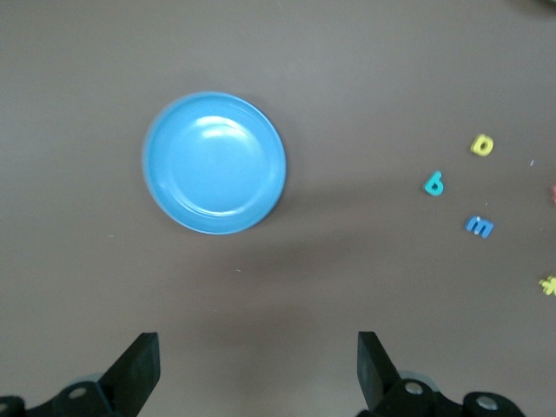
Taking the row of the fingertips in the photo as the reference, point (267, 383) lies below it.
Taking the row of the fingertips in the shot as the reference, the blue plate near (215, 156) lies above it.
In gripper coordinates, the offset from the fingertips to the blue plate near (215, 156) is 0.085 metres to the left, 0.114 metres up and 0.332 metres forward.
